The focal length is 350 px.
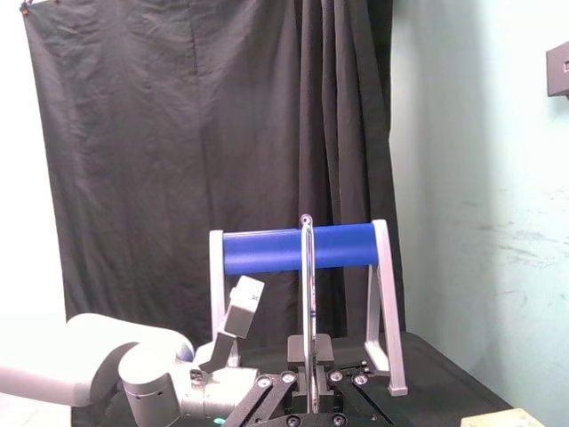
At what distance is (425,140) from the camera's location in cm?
116.4

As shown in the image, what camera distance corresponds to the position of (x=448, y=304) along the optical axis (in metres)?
1.129

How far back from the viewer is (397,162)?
137.8cm

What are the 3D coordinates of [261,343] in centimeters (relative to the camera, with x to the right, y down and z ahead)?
(-9.2, 43.9, 122.9)

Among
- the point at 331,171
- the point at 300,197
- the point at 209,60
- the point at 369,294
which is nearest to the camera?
the point at 369,294

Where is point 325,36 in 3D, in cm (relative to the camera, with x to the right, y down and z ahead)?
(11.0, -52.9, 101.0)

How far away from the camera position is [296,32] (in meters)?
1.173

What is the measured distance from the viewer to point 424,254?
1244 millimetres

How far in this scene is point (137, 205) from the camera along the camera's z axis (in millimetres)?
1365

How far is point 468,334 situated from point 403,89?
34.12 inches

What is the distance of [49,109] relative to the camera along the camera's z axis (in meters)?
1.399

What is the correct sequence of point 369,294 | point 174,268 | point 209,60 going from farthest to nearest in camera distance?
1. point 174,268
2. point 209,60
3. point 369,294

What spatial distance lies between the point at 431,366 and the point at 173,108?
1176 mm

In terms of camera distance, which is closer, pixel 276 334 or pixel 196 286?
pixel 276 334

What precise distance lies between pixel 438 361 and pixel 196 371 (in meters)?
0.495

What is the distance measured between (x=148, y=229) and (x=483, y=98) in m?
1.201

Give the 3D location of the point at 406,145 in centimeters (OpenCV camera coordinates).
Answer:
(44.1, -27.4, 129.9)

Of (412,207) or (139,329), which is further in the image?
(412,207)

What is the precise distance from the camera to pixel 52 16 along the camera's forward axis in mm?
1369

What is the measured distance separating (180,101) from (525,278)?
1.214m

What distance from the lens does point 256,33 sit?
1216 millimetres

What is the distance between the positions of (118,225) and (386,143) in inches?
41.98

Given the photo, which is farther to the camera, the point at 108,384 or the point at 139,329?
the point at 139,329
